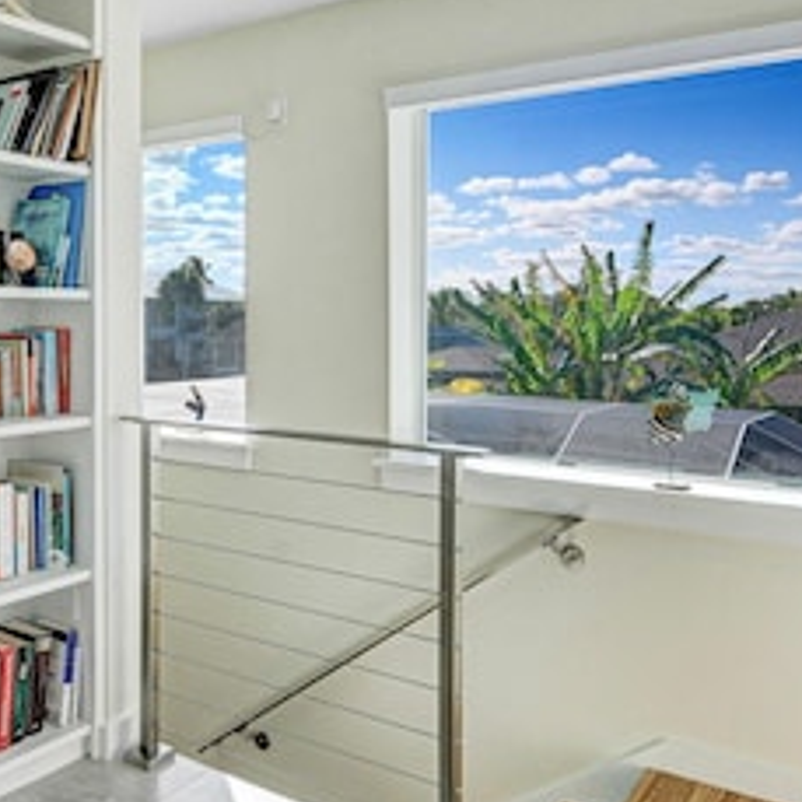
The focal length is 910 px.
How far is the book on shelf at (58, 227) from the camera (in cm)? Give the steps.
Edges: (53, 183), (53, 287)
Actual size ≈ 26.3 cm
Apparent size = 287 - 183 = 104 px
Distance from the camera = focal length × actual size / apparent size = 910 × 26.3 / 104 = 230.1 cm
